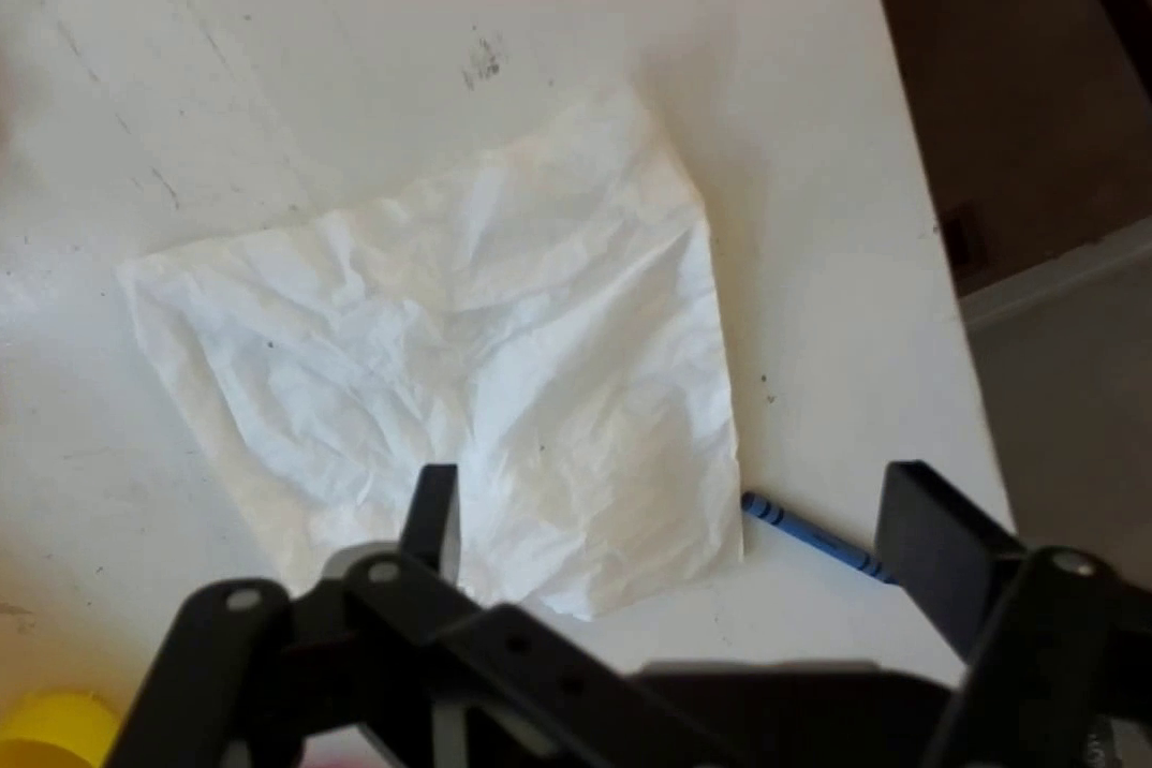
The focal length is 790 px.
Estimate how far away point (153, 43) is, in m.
0.23
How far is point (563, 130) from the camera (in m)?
0.23
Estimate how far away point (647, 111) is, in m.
0.23
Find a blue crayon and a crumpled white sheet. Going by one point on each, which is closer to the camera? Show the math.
Blue crayon: at (817, 537), depth ~ 30.9 cm
Crumpled white sheet: at (478, 370), depth ~ 27.3 cm
Depths: 27.3 < 30.9
Closer: crumpled white sheet
